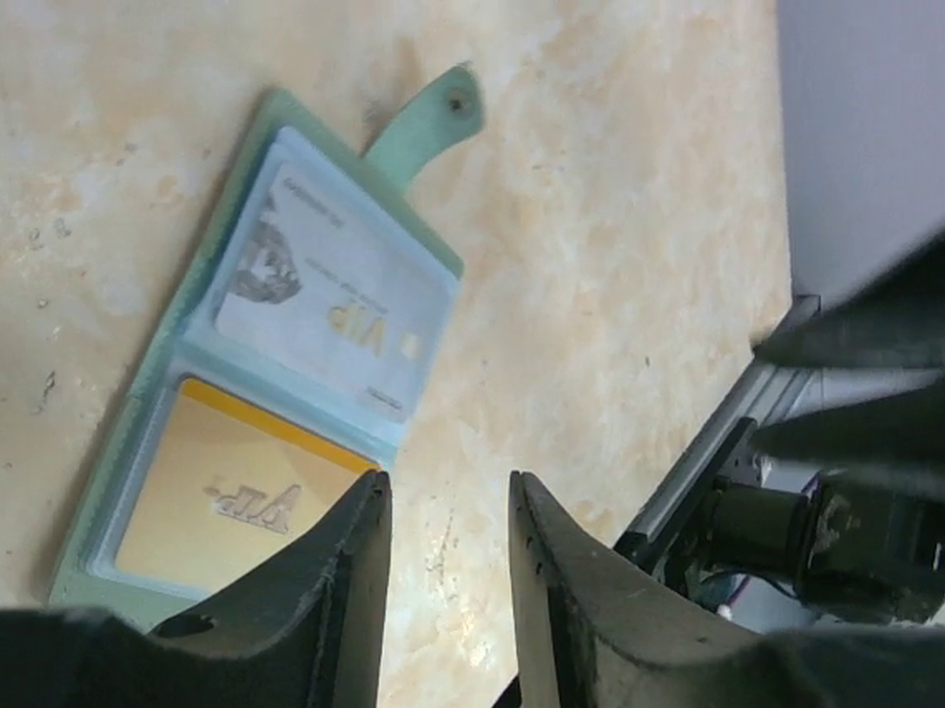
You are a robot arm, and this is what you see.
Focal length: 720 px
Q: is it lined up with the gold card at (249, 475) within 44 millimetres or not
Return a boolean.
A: false
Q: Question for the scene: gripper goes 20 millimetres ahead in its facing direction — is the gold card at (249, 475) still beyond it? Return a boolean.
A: true
